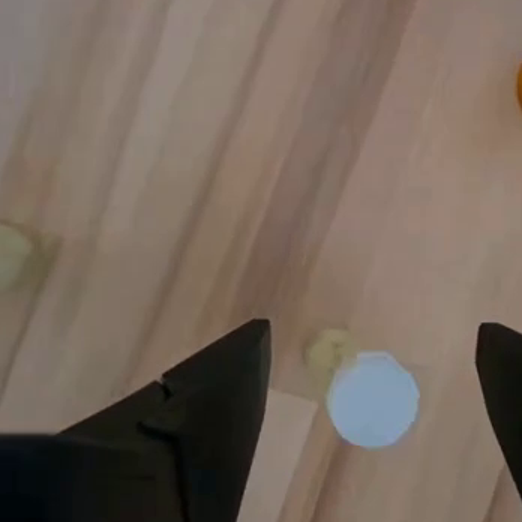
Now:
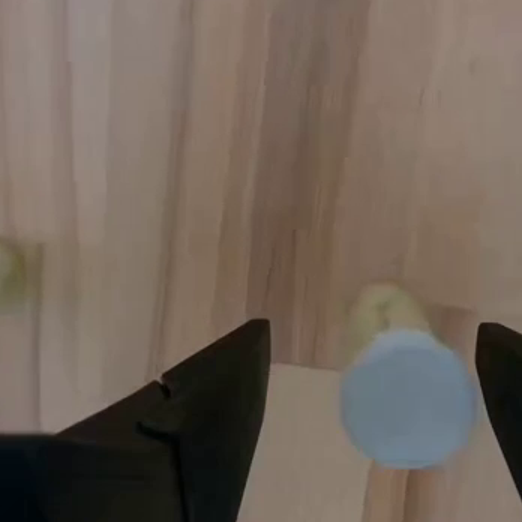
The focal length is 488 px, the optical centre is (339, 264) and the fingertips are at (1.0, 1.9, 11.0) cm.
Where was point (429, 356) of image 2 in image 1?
[394, 375]
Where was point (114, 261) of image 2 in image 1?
[123, 269]
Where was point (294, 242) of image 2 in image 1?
[277, 285]
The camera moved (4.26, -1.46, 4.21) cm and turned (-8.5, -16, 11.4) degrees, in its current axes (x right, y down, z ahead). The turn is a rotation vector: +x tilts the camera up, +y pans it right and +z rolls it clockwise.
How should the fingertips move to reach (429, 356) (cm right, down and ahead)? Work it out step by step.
In image 1: (394, 375)
Lens distortion: small
With the camera's turn undone = (394, 375) rotated by (8.5, 16, -11.4) degrees = (552, 279)
Shift in x = 552 - 429 = 123 px
Pixels from centre = 552 - 339 = 213 px
Depth = (focal length * move right - pixels from centre * move ahead) / shift = (488 * 4.26 - 213 * 4.21) / 123 = (2078.88 - 896.73) / 123 = 1182.15 / 123 = 9.6 cm
Right of the camera = (x - centre x) * depth / focal length = (429 - 339) * 9.6 / 488 = 1.8 cm
Down from the camera = (y - centre y) * depth / focal length = (356 - 264) * 9.6 / 488 = 1.8 cm
Offset = (right, down, depth) - fingertips = (1.8, 1.8, 9.6) - (1.0, 1.9, 11.0) = (0.8, -0.1, -1.4) cm
Between the fingers? yes
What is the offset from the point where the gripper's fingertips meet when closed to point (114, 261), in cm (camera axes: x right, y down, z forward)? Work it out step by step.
In image 1: (123, 269)
Lens distortion: small
With the camera's turn undone = (123, 269) rotated by (8.5, 16, -11.4) degrees = (268, 225)
Shift in x = 268 - 114 = 154 px
Pixels from centre = 268 - 339 = -71 px
Depth = (focal length * move right - pixels from centre * move ahead) / shift = (488 * 4.26 - (-71) * 4.21) / 154 = (2078.88 - (-298.91)) / 154 = 2377.79 / 154 = 15.4 cm
Right of the camera = (x - centre x) * depth / focal length = (114 - 339) * 15.4 / 488 = -7.1 cm
Down from the camera = (y - centre y) * depth / focal length = (261 - 264) * 15.4 / 488 = -0.1 cm
Offset = (right, down, depth) - fingertips = (-7.1, -0.1, 15.4) - (1.0, 1.9, 11.0) = (-8.1, -2.0, 4.4) cm
Between the fingers? no
